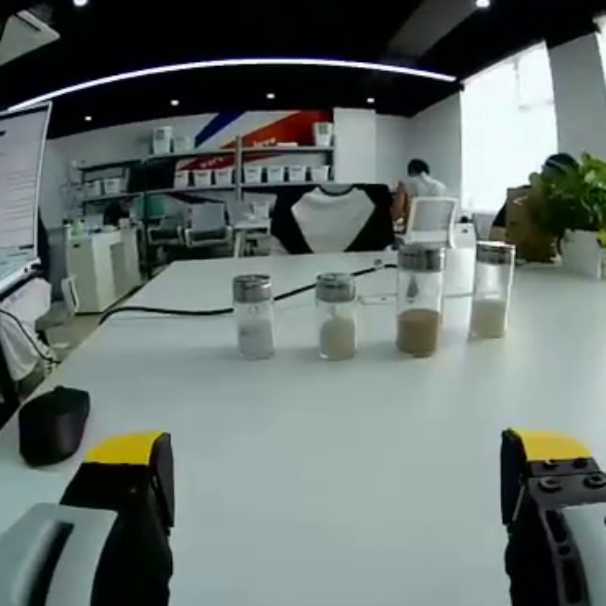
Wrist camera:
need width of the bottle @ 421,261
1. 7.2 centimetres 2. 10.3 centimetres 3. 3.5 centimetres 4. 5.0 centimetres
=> 4. 5.0 centimetres
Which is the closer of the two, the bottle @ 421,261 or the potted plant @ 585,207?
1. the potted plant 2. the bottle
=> 2. the bottle
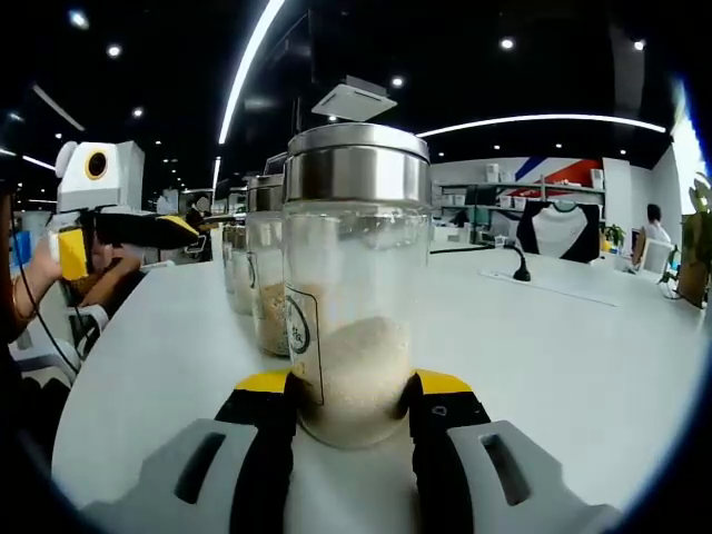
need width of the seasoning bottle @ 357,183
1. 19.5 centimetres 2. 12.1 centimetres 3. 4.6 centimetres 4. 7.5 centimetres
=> 3. 4.6 centimetres
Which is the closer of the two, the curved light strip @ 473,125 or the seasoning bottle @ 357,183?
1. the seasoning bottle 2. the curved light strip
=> 1. the seasoning bottle
